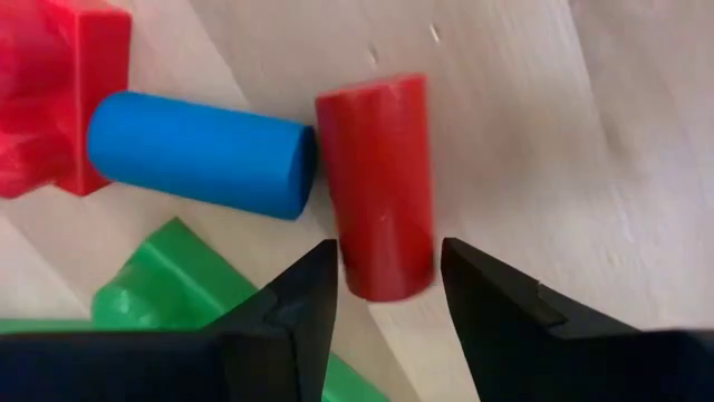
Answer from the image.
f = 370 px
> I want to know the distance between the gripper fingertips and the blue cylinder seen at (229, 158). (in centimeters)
5.5 cm from the fingertips.
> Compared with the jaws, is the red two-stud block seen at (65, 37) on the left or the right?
Left!
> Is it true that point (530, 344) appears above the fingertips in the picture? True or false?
False.
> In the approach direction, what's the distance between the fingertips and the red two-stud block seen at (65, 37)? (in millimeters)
Something like 16 mm.
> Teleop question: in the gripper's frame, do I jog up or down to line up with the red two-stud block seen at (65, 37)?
It's up in the gripper's frame.
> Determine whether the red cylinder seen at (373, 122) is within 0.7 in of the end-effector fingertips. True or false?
False.
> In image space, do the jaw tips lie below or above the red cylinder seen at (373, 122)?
In the image, the jaw tips are below the red cylinder seen at (373, 122).
